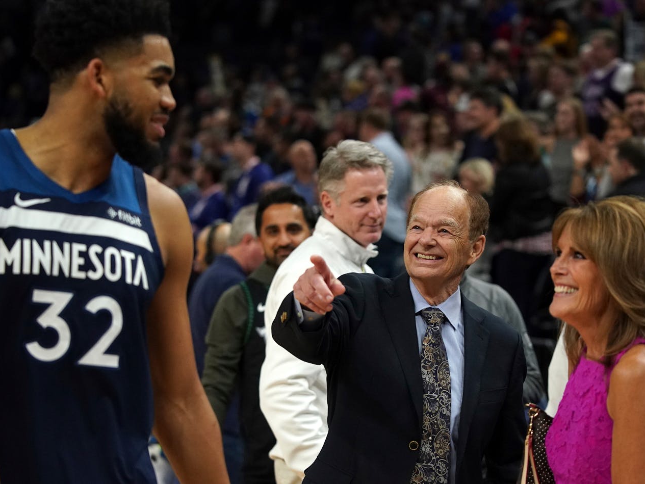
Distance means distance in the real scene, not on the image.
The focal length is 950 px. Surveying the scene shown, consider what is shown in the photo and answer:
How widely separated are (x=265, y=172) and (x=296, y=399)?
24.6 feet

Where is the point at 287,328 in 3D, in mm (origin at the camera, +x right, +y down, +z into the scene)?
(-98, 241, 2655)

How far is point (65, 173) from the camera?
2417mm

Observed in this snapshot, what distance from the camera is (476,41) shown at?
14259mm

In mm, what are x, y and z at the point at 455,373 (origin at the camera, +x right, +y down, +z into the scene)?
(406, 401, 2924)

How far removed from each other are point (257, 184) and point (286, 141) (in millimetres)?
1381

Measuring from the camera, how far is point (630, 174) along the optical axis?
21.6ft

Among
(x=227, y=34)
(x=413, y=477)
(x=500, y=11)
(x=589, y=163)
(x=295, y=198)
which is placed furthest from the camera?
(x=227, y=34)

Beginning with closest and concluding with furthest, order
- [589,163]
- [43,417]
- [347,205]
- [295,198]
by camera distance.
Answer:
[43,417] → [347,205] → [295,198] → [589,163]

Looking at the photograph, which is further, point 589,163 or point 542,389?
point 589,163

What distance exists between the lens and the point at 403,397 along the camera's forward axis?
281cm

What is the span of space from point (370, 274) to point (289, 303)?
0.58 meters

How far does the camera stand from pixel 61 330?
7.45ft

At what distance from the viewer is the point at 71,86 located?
2482 millimetres

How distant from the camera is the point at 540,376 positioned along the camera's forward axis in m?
3.94

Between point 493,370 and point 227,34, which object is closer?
point 493,370

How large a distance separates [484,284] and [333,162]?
83 centimetres

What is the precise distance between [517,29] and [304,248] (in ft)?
36.1

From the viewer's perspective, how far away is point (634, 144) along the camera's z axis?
6.53 metres

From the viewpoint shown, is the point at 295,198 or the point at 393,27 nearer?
the point at 295,198

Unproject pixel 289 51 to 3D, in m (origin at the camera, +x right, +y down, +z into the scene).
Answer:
(-0.64, -3.69, 18.43)

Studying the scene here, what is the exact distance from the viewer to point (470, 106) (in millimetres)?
9203

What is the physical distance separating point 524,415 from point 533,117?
681 centimetres
